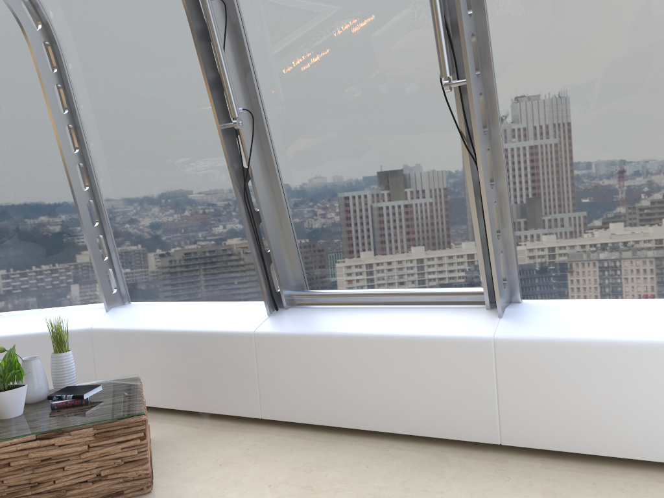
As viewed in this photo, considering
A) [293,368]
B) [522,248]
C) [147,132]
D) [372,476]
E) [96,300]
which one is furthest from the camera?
[96,300]

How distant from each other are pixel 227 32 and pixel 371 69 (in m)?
0.93

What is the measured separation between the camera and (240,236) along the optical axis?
4.18m

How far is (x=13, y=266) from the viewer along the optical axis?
4.79 m

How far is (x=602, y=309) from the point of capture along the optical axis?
304 centimetres

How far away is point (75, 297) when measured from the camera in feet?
16.2

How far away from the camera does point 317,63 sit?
11.3 feet

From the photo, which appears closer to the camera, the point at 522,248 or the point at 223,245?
the point at 522,248

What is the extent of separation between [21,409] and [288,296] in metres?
1.72

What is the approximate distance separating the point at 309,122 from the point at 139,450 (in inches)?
83.4

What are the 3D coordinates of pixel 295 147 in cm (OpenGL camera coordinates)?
(-24, 66, -372)

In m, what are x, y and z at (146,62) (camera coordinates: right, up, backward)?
(-1.28, 1.29, -3.97)

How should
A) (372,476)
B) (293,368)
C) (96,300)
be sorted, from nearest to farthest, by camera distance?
(372,476)
(293,368)
(96,300)

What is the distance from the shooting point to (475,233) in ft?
10.4

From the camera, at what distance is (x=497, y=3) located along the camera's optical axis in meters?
2.92

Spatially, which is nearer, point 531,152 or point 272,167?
point 531,152

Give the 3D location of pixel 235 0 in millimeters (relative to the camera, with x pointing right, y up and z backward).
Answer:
(-585, 1511, -3495)

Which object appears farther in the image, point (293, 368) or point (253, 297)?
point (253, 297)

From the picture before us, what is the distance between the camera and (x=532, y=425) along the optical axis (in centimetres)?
297

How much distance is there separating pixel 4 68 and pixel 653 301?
4638 mm

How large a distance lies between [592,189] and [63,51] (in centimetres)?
375

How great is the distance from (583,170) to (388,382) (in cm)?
158

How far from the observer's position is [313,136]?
364cm
